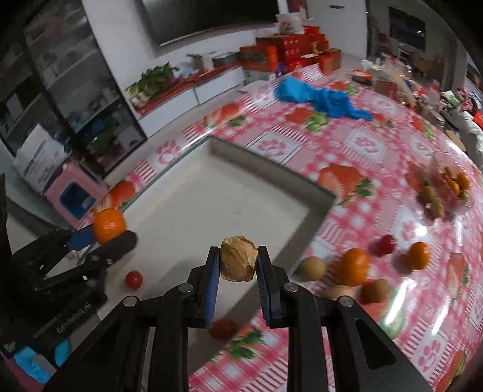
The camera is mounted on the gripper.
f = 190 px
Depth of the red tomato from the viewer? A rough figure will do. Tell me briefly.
15 cm.
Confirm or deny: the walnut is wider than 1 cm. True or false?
True
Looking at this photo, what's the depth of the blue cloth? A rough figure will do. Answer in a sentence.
It's roughly 34 cm from the lens.
